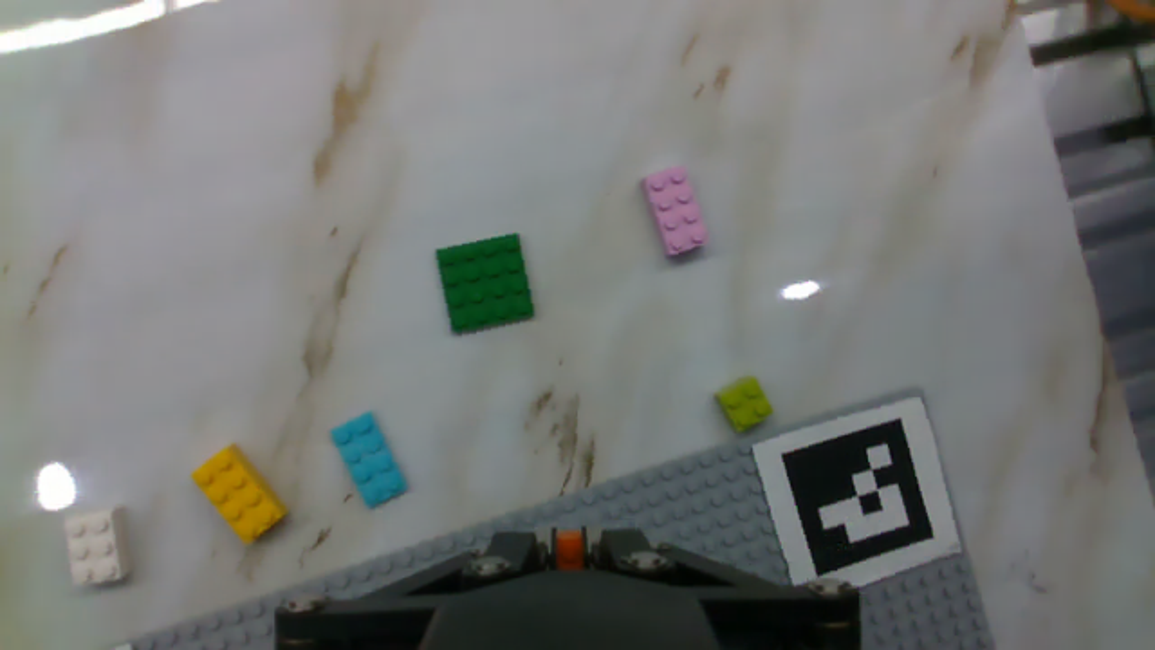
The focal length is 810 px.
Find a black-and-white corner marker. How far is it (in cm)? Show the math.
Location: (852, 470)
Edge pixels: (775, 522), (942, 476)
Size in pixels = sqrt((942 - 775)^2 + (522 - 476)^2) = 173 px
Real size ≈ 7.0 cm
Distance from the camera = focal length * real size / size in pixels = 810 * 7.0 / 173 = 32.8 cm
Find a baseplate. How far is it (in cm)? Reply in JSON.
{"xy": [692, 499], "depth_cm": 31.9}
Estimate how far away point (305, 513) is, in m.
0.30
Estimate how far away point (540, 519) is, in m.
0.31
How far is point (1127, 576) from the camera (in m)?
0.34
